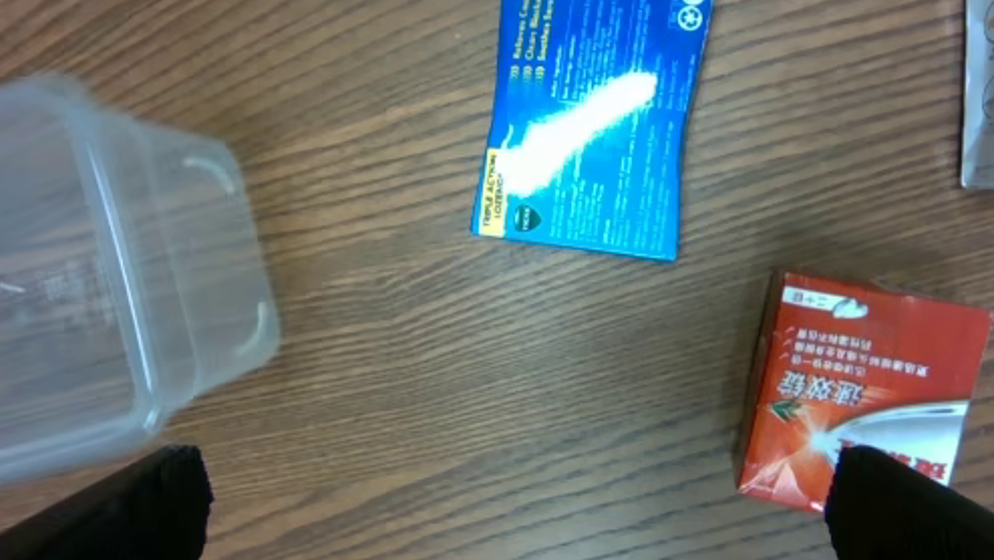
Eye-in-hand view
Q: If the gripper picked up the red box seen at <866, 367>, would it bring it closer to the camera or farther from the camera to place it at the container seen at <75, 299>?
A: farther
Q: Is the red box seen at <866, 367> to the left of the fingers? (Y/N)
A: N
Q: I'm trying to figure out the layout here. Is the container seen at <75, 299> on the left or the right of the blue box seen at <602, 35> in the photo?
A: left
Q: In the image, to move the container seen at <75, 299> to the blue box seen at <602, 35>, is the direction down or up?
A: up
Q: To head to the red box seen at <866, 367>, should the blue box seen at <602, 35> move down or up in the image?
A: down
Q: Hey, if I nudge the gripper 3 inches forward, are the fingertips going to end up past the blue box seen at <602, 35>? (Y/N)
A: N
